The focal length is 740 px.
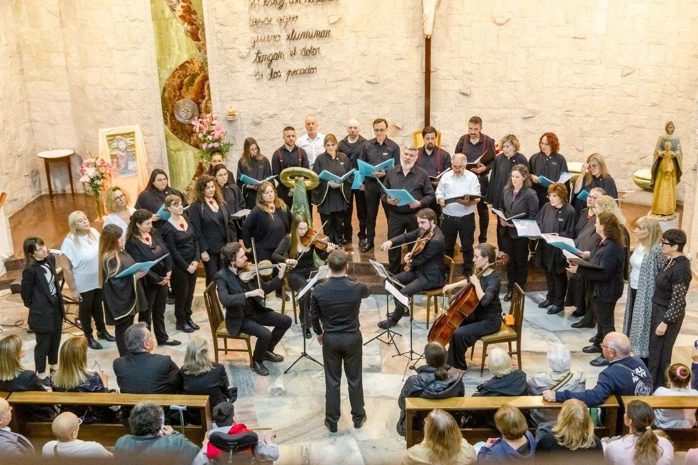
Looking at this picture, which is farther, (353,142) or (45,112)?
(45,112)

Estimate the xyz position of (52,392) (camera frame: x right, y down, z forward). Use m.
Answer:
(-2.10, 1.13, 5.27)

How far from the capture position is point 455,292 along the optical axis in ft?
22.9

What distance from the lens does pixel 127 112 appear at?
11.4m

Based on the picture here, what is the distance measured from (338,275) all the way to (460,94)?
6.71m

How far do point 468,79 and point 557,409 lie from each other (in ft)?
24.4

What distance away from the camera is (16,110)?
11547mm

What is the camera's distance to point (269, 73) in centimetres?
1131

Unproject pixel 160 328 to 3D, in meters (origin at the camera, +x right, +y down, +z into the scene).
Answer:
(-1.89, 0.97, 7.46)

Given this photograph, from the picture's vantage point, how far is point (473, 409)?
195 inches

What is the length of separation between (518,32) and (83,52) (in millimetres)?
6593

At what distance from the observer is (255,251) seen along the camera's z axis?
7.68 metres

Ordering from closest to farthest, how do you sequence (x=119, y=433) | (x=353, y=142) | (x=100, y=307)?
(x=119, y=433) < (x=100, y=307) < (x=353, y=142)

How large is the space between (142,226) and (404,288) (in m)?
2.54

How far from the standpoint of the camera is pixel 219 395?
5421mm

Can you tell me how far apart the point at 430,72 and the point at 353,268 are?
393 cm

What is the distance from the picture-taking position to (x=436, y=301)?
739cm

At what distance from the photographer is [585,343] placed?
7.40 metres

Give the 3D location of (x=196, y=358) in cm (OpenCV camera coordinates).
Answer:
(-108, 90, 527)

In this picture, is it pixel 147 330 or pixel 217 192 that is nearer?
pixel 147 330

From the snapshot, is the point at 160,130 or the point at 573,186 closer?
the point at 573,186

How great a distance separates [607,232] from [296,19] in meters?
6.30

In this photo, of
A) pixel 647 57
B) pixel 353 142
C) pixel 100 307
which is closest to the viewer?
pixel 100 307
